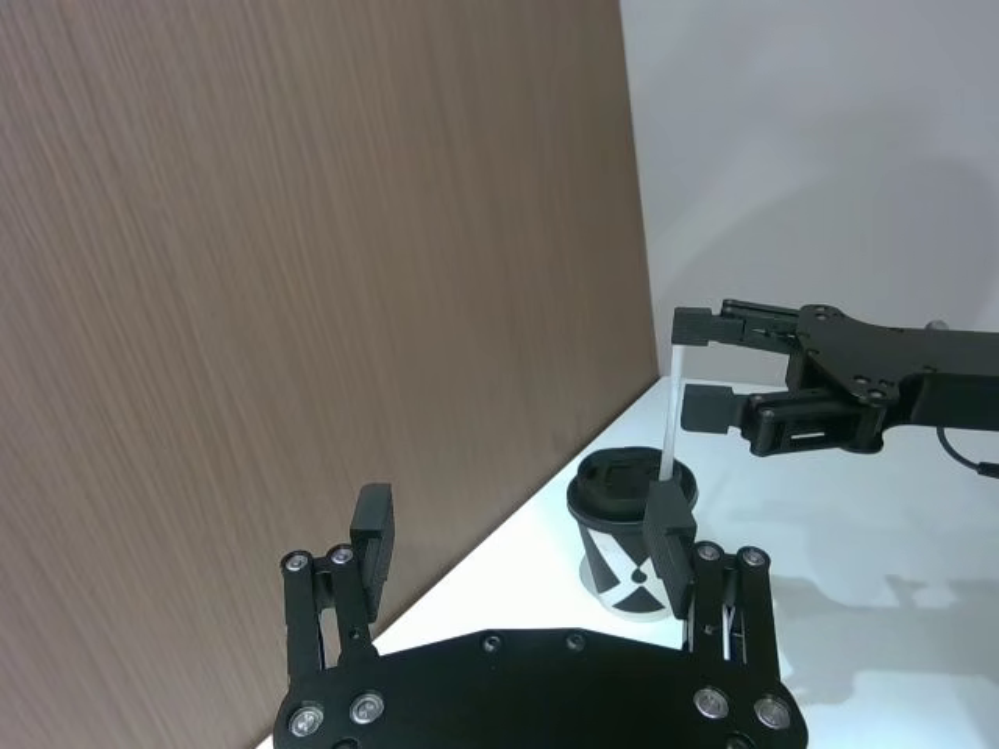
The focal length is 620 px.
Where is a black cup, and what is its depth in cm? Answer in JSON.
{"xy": [609, 490], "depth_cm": 41.3}
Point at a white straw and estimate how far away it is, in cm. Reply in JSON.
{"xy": [667, 459], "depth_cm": 40.8}
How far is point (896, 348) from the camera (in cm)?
26.1
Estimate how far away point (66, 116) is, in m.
0.292
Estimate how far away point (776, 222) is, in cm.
68.0
